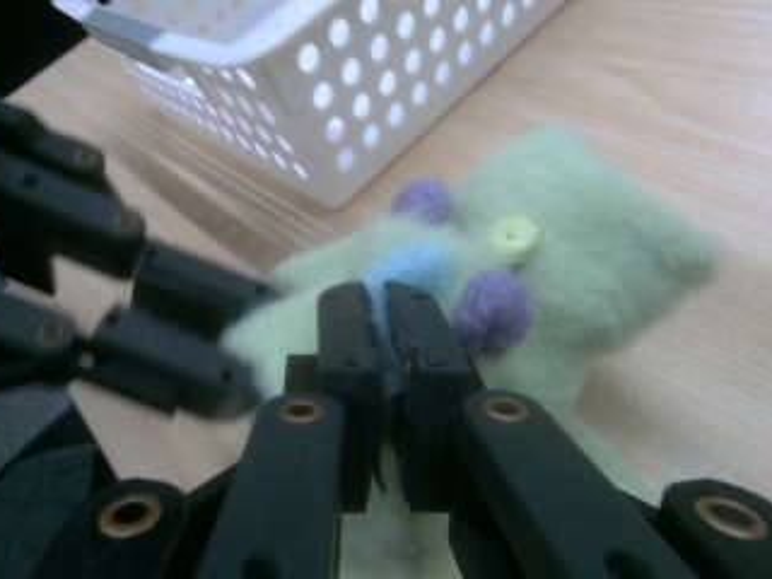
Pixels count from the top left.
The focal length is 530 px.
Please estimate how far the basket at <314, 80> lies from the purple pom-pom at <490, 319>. roughly 12.5 cm
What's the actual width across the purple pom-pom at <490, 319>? I'd say 1.2 cm.
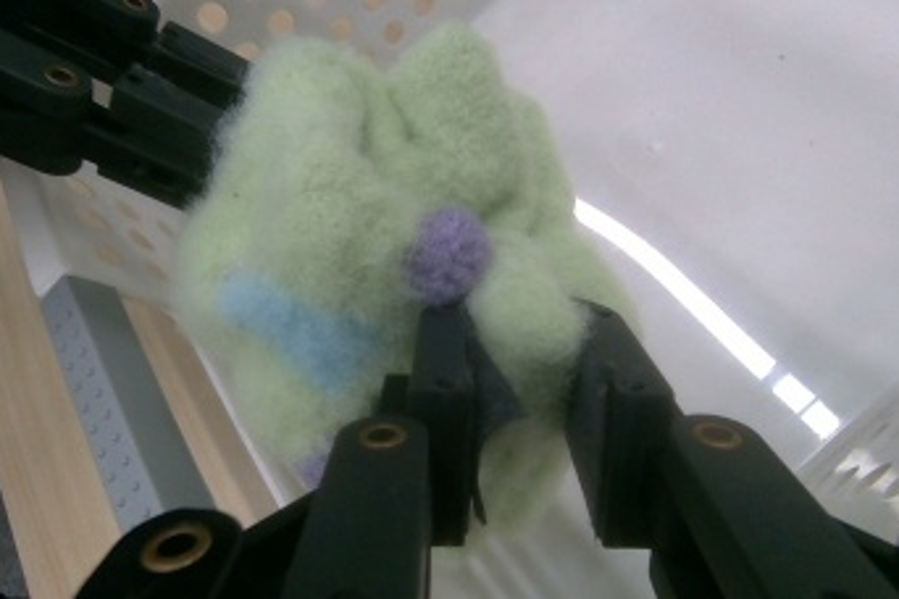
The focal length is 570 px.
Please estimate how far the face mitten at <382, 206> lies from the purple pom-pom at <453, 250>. roughly 1.3 cm
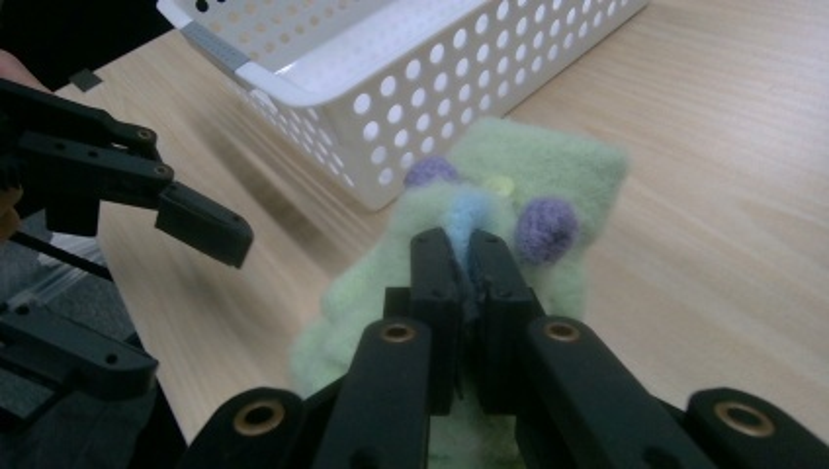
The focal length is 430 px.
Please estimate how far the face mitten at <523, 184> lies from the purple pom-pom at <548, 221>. roughly 1.8 cm
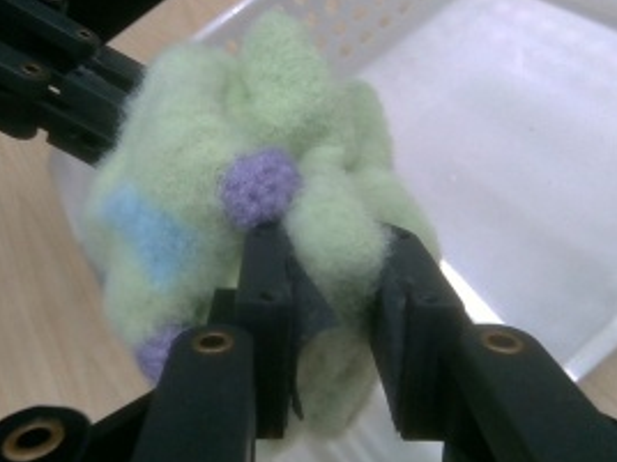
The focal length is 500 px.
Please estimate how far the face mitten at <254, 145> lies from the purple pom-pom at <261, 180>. roughly 1.0 cm
